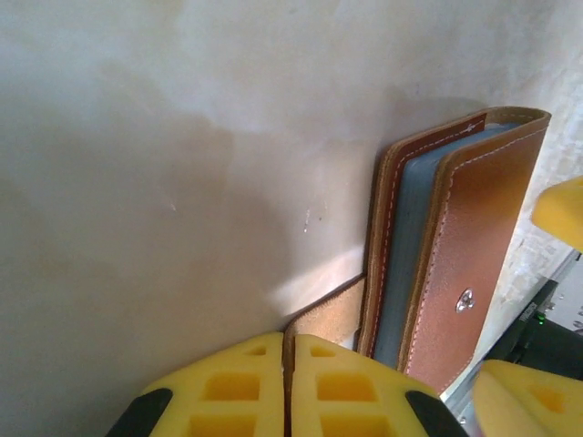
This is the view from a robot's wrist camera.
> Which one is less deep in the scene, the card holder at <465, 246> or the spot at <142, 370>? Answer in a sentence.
Between the card holder at <465, 246> and the spot at <142, 370>, the one that comes first in depth is the spot at <142, 370>.
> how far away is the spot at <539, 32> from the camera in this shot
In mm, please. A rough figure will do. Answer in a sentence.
Seen from the camera, the spot at <539, 32> lies at a depth of 133 mm.
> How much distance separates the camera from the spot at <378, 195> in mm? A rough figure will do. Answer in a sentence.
The estimated depth of the spot at <378, 195> from the camera is 93 mm.
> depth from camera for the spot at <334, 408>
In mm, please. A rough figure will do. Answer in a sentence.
The spot at <334, 408> has a depth from the camera of 58 mm.
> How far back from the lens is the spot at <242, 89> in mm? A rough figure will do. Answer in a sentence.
From the lens, the spot at <242, 89> is about 59 mm away.
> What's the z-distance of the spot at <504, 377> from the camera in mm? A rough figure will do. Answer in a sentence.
From the lens, the spot at <504, 377> is about 74 mm away.
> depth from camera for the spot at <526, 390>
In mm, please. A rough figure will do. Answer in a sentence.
The estimated depth of the spot at <526, 390> from the camera is 70 mm.
